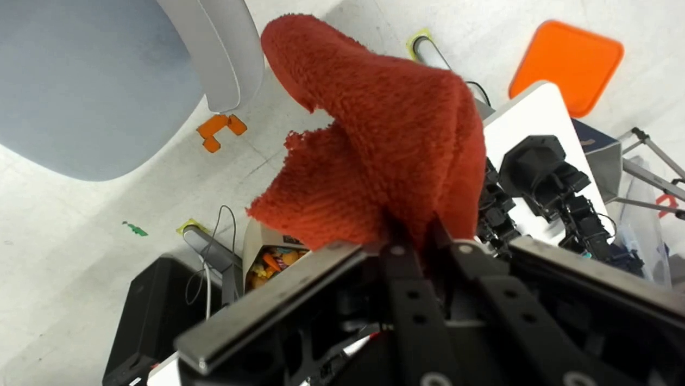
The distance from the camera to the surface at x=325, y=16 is 47 in.
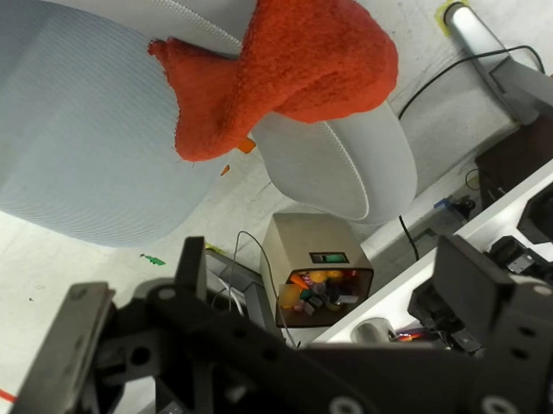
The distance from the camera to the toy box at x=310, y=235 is 54 in.
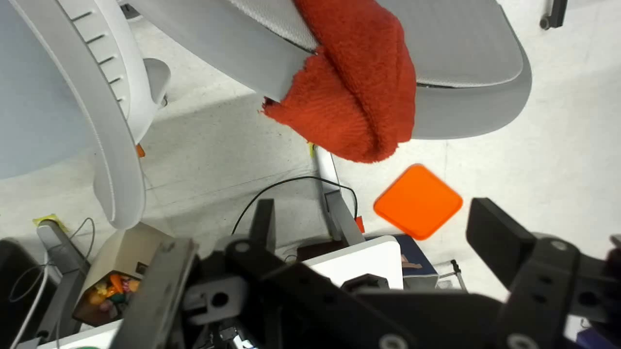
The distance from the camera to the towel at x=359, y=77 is 10 in.
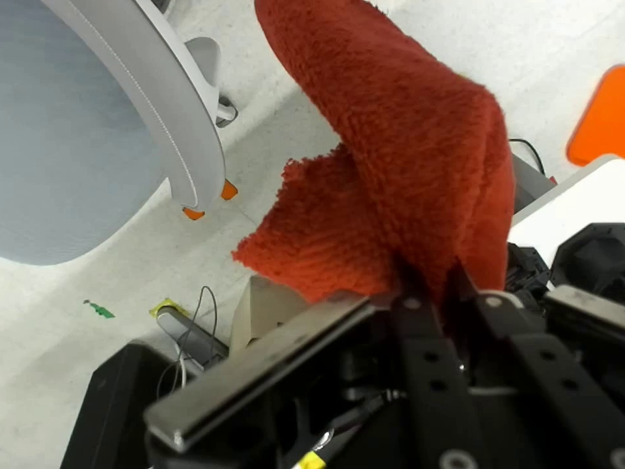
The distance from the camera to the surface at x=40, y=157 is 30 in.
